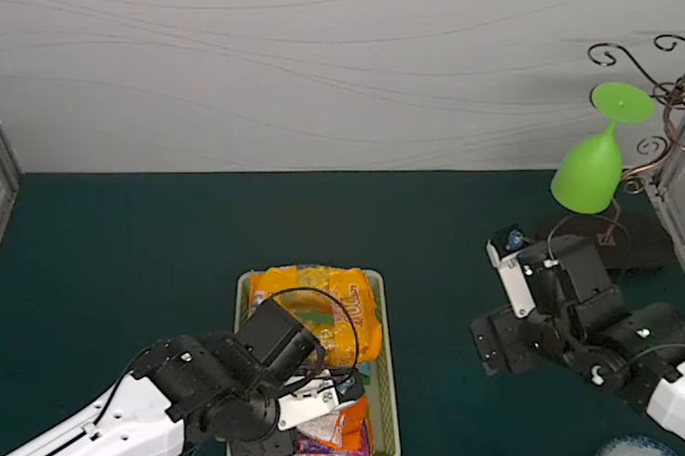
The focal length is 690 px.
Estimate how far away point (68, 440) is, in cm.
47.8
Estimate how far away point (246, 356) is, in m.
0.60
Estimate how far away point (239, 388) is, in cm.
55.4
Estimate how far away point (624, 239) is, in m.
1.14
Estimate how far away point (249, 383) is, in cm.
58.9
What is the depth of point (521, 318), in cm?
72.2
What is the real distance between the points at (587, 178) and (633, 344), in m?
0.43
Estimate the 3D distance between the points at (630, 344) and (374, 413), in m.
0.47
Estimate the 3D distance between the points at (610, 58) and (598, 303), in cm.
48.0
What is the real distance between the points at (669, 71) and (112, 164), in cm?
91.1
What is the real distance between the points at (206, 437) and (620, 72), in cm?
75.0
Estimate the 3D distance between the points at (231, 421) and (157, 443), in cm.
6.5
